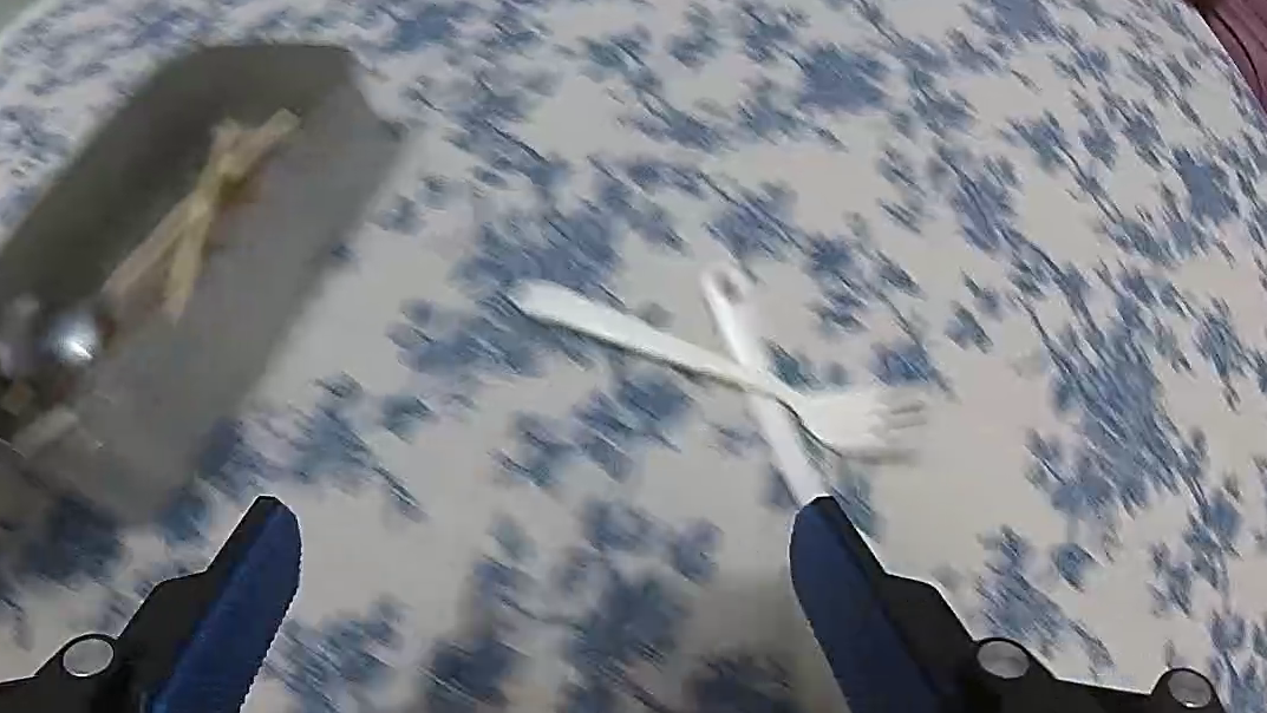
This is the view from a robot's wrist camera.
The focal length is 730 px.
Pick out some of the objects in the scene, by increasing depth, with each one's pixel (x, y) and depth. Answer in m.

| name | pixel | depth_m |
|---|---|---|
| white plastic fork | [864, 422] | 0.222 |
| metal spoon | [71, 342] | 0.264 |

